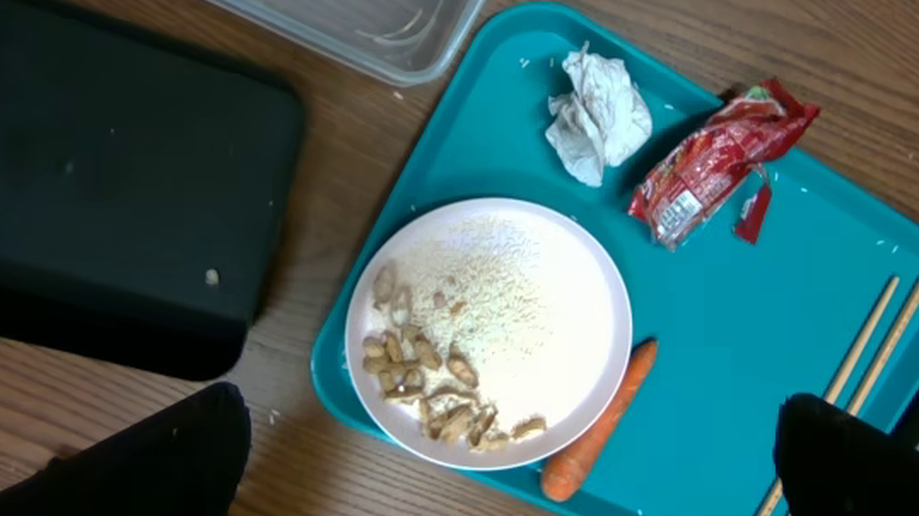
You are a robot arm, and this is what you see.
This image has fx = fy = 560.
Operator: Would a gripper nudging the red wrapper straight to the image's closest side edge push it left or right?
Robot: right
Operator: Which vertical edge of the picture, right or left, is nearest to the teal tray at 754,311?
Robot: right
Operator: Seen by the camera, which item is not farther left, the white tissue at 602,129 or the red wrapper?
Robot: the red wrapper
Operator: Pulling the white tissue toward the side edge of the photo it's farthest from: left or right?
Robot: left
